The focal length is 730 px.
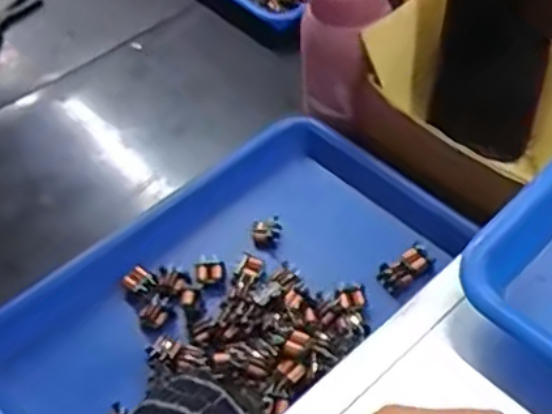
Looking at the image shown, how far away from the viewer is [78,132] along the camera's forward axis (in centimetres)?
65.9

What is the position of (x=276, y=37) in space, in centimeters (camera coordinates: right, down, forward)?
(0.0, -16.3, 72.2)

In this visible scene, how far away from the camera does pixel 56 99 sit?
27.62 inches

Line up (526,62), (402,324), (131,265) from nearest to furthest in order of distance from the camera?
(402,324) → (131,265) → (526,62)

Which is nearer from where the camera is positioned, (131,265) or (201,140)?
(131,265)

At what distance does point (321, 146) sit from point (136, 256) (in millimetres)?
173

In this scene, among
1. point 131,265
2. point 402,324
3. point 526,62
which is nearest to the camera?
point 402,324

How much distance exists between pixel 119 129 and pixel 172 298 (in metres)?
0.21

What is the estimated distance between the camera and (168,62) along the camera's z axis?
0.72 meters

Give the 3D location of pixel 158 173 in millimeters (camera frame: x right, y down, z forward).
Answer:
(-100, -28, 630)

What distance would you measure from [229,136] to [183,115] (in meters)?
0.05

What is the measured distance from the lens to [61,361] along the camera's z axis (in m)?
0.51

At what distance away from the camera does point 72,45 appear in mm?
771

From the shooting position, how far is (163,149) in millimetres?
649

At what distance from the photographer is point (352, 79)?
1.898 feet

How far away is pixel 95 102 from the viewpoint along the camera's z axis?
2.258ft

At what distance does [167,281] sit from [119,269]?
3.8 cm

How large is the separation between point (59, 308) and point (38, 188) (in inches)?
5.45

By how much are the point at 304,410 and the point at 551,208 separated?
0.510 feet

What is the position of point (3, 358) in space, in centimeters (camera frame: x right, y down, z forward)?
(-18.4, 10.2, 49.4)

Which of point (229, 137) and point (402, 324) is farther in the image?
point (229, 137)

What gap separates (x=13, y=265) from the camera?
567 mm
